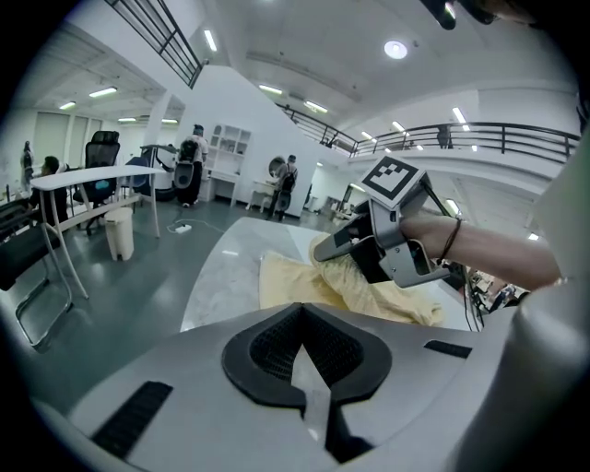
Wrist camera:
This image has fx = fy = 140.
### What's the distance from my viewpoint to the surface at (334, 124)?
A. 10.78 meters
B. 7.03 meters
B.

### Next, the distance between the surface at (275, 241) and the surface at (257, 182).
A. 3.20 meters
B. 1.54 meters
A.

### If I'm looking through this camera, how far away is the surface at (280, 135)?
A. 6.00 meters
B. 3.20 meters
B.

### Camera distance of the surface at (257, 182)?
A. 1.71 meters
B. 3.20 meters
B.

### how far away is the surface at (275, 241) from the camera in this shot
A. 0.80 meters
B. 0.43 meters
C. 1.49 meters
B.

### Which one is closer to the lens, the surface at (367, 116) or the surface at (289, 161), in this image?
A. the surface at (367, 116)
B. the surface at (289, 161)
B.

